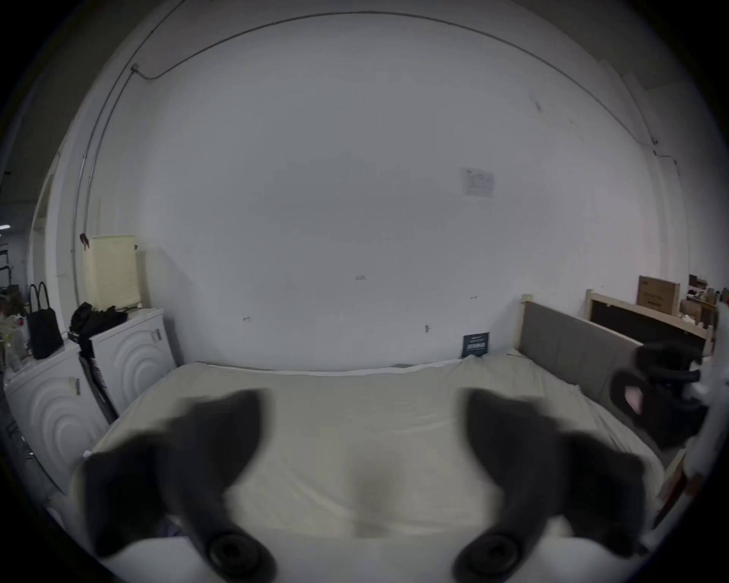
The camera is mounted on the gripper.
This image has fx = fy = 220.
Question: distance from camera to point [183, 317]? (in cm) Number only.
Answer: 110.2

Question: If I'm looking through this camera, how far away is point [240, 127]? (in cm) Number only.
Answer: 87.6

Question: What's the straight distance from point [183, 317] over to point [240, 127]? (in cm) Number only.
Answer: 124.2

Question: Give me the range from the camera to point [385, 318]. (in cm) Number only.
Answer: 111.6

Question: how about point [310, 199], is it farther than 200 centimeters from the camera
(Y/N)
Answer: N

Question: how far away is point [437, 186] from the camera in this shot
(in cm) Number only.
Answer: 98.8

